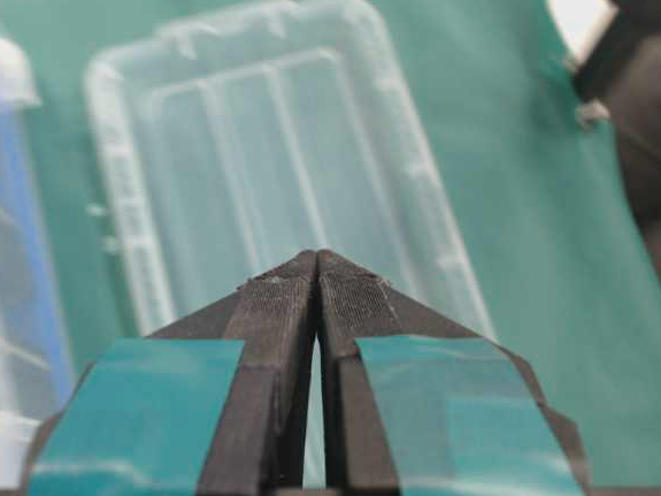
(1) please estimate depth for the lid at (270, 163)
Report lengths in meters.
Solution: 0.466 meters.
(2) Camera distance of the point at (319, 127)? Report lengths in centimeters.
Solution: 47.4 centimeters or so.
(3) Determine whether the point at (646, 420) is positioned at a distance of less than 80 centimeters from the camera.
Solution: yes
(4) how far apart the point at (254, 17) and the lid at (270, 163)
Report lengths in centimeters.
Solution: Roughly 10.0 centimeters in a straight line.
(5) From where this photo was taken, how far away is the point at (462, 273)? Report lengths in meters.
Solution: The camera is 0.433 meters from the point at (462, 273).
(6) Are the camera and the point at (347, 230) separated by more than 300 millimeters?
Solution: yes
